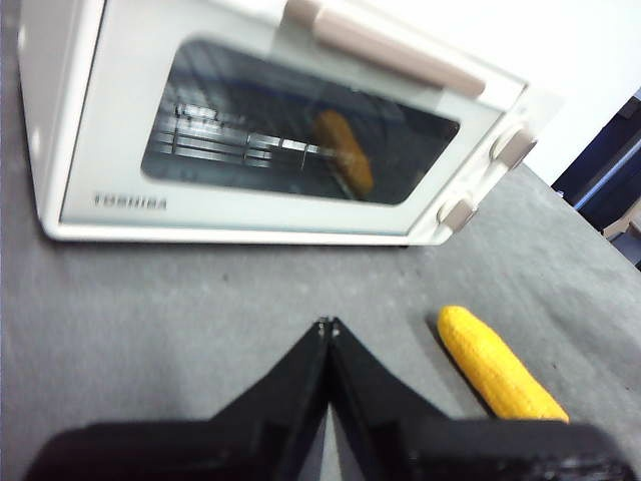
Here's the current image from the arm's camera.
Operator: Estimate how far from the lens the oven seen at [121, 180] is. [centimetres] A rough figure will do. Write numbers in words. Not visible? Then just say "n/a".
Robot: twenty-five centimetres
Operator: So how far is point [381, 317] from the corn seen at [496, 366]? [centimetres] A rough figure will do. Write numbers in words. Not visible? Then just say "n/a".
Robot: ten centimetres
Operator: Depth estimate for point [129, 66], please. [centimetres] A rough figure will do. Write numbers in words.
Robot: twenty-one centimetres
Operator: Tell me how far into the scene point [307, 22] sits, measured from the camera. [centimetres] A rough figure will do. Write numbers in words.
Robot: twenty-one centimetres
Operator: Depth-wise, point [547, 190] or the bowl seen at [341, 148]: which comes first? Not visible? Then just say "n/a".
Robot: n/a
